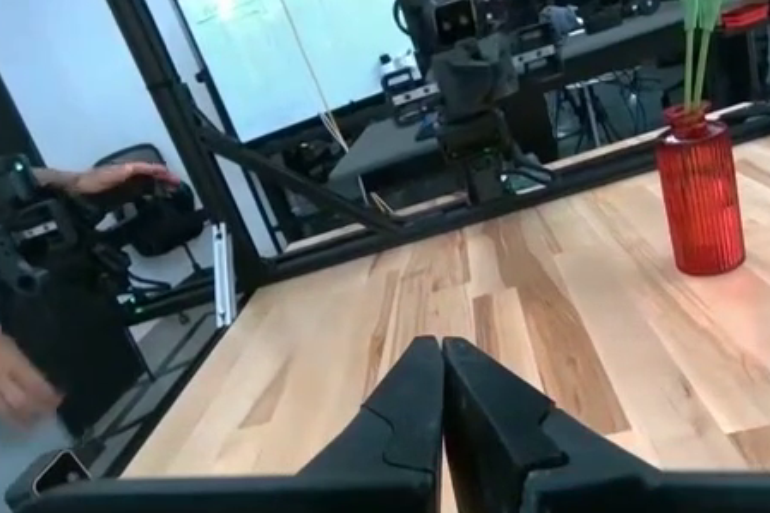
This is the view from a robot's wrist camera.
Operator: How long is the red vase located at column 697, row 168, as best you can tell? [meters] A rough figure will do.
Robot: Roughly 0.13 m.
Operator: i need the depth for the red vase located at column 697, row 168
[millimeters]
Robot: Roughly 421 mm.
